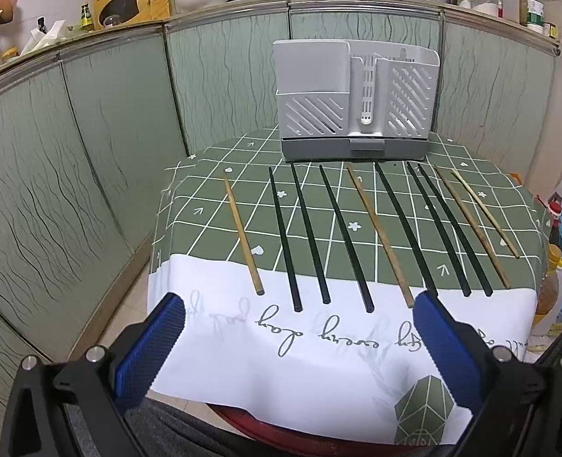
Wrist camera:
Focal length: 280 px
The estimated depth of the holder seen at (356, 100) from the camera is thirty-five centimetres.
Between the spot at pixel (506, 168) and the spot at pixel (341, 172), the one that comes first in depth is the spot at pixel (341, 172).
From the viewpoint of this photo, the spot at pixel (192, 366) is twenty-one centimetres away.
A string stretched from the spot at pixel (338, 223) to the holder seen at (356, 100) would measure nineteen centimetres.
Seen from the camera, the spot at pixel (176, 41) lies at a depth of seventy-four centimetres.
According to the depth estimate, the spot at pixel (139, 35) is sixty-three centimetres from the camera.
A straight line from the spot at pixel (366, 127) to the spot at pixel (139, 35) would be seventy-eight centimetres long.
